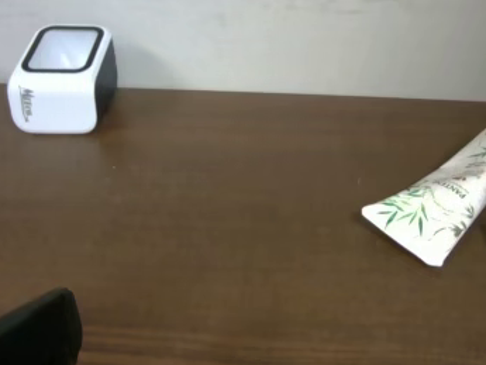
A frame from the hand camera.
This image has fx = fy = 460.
What's the fingertip-to-target distance if the target is the tube at pixel (450, 190) (centimetres)?
Answer:
31.4
